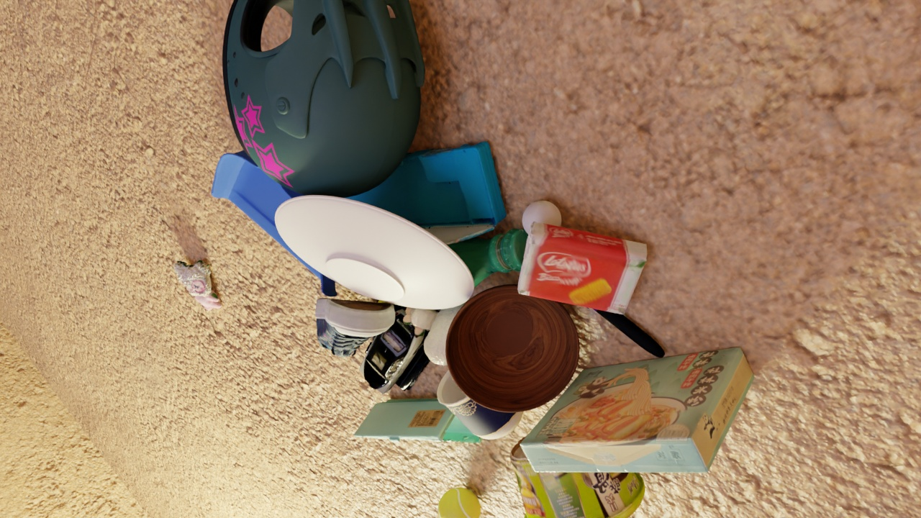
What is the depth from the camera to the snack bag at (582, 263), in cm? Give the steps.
Opposite edges: (523, 255), (639, 279)
True span parallel to the image plane ~ 11.7 cm
Span in pixels = sqrt((639 - 523)**2 + (279 - 255)**2) = 118 px
Focal length ~ 660 px
Distance = focal length * true span / span in pixels = 660 * 11.7 / 118 = 65.4 cm
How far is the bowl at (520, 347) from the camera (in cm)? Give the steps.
Opposite edges: (445, 347), (579, 347)
True span parallel to the image plane ~ 15.4 cm
Span in pixels = 579 - 445 = 134 px
Distance = focal length * true span / span in pixels = 660 * 15.4 / 134 = 75.9 cm
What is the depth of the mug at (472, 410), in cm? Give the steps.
Opposite edges: (437, 389), (512, 431)
True span parallel to the image plane ~ 10.9 cm
Span in pixels = sqrt((512 - 437)**2 + (431 - 389)**2) = 86 px
Distance = focal length * true span / span in pixels = 660 * 10.9 / 86 = 83.7 cm
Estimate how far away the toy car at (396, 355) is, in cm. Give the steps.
Opposite edges: (417, 327), (374, 389)
True span parallel to the image plane ~ 10.4 cm
Span in pixels = sqrt((417 - 374)**2 + (389 - 327)**2) = 75 px
Distance = focal length * true span / span in pixels = 660 * 10.4 / 75 = 91.5 cm
